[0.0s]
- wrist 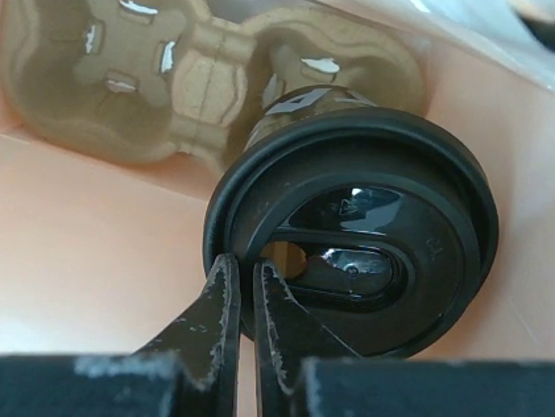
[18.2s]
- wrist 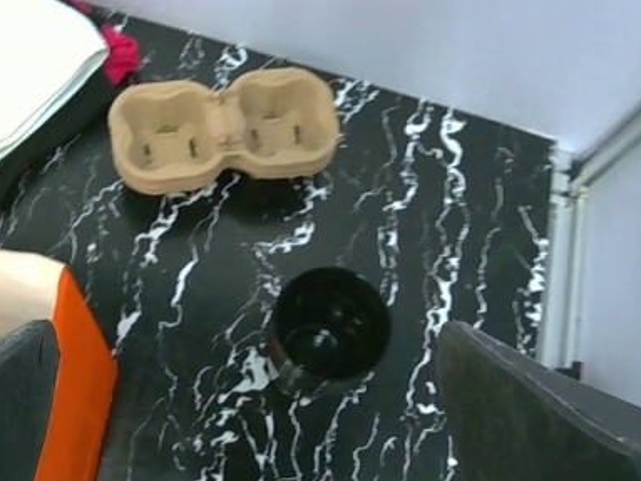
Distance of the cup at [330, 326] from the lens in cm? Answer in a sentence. From where the picture was taken, the cup at [330, 326] is about 56.4 centimetres away.
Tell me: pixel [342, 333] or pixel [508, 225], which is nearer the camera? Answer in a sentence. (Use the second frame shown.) Comparing pixel [342, 333] and pixel [508, 225], the smaller distance from the camera belongs to pixel [342, 333].
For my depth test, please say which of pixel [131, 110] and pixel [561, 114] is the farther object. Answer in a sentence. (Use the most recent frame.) Depth comparison of pixel [131, 110] and pixel [561, 114]: the farther is pixel [561, 114].
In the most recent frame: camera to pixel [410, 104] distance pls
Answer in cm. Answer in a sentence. The scene depth at pixel [410, 104] is 75.3 centimetres.
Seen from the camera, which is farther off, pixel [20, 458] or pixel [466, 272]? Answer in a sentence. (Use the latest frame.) Comparing pixel [466, 272] and pixel [20, 458], the more distant object is pixel [466, 272].
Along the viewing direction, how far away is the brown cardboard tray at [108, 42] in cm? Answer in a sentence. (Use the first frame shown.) Along the camera's viewing axis, the brown cardboard tray at [108, 42] is 29.0 centimetres out.
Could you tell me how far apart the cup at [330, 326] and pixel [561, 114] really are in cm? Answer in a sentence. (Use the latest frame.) The estimated distance from pixel [561, 114] to the cup at [330, 326] is 36.9 centimetres.
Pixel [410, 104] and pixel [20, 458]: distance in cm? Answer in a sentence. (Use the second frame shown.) Pixel [20, 458] lies at a distance from pixel [410, 104] of about 68.1 centimetres.
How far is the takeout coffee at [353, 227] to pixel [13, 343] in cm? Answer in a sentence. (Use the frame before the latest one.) Going straight from the takeout coffee at [353, 227] to pixel [13, 343] covers 10.9 centimetres.
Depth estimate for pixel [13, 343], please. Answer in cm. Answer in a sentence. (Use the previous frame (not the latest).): From the lens, pixel [13, 343] is about 15.5 centimetres away.
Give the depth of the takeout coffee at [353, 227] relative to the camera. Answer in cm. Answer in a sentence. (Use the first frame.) The estimated depth of the takeout coffee at [353, 227] from the camera is 14.9 centimetres.
